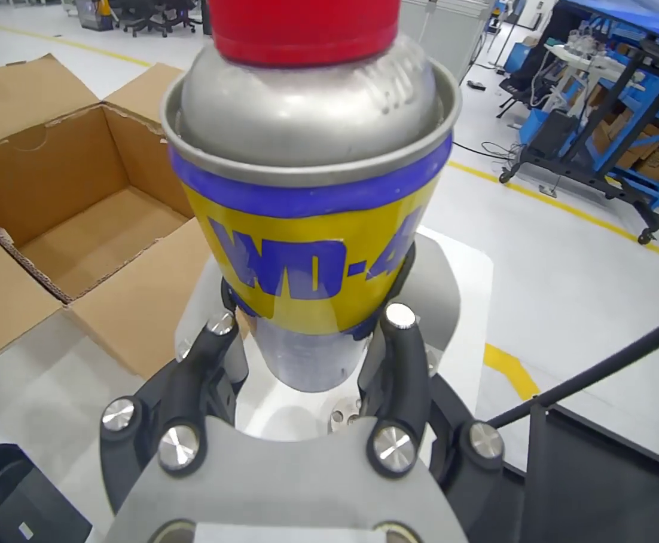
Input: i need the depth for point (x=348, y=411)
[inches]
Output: 13.1 inches
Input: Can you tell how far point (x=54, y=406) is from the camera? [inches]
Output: 10.9 inches
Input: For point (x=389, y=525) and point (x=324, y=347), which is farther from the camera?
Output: Point (x=324, y=347)
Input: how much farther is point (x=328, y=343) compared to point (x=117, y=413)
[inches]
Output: 1.2 inches
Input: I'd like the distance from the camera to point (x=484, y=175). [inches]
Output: 84.0 inches
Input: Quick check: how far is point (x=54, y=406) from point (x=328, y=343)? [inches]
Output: 14.6 inches
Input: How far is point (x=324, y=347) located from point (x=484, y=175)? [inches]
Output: 96.1 inches
